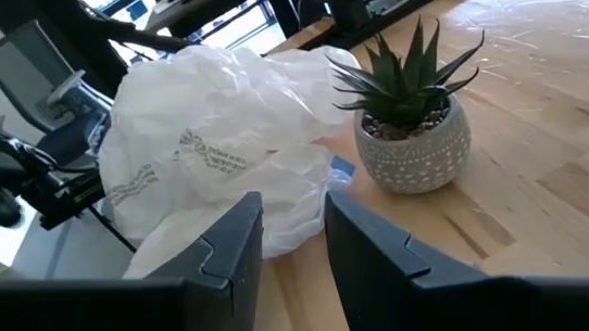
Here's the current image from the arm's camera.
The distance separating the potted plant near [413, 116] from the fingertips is 19.9 centimeters.
